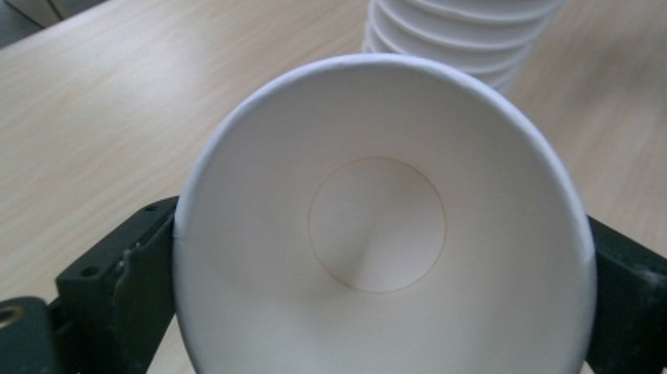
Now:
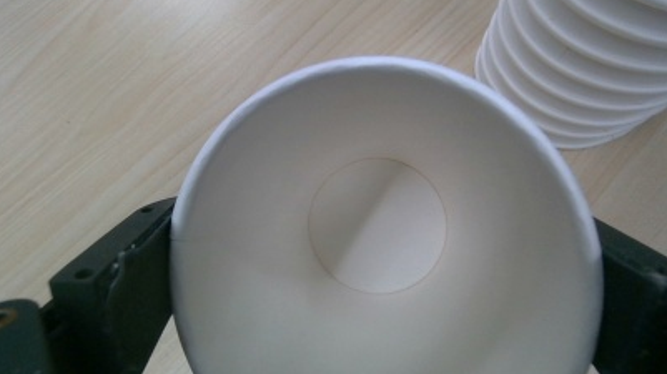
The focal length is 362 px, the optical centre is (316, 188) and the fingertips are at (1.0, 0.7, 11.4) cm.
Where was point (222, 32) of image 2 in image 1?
[171, 106]
